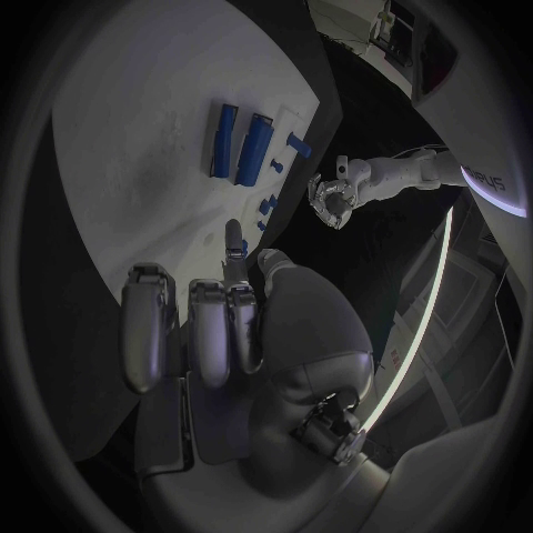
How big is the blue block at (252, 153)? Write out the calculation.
True size: about 6.3 cm
Endpoints: (242, 184), (264, 119)
Apparent size = sqrt((264 - 242)^2 + (184 - 119)^2) = 69 px
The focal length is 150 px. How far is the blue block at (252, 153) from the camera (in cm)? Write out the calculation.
Distance from the camera = focal length * true size / apparent size = 150 * 6.3 / 69 = 13.7 cm
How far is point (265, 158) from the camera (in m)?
0.205
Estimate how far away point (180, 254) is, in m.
0.175
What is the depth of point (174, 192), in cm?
11.7
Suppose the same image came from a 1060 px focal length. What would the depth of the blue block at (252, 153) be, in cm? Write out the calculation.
Distance from the camera = focal length * true size / apparent size = 1060 * 6.3 / 69 = 96.8 cm
